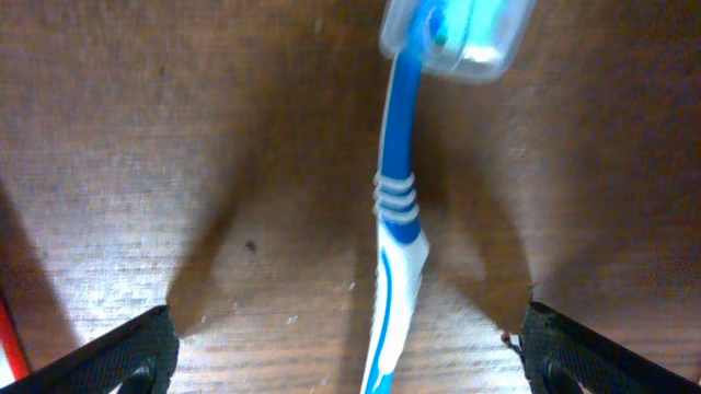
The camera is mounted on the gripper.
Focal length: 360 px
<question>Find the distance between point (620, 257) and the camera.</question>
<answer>3.6 in</answer>
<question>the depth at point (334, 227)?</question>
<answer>3.5 in</answer>
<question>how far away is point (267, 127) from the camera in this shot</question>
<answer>3.2 in</answer>
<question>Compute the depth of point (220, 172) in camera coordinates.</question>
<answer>3.3 in</answer>
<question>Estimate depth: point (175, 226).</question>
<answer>3.5 in</answer>
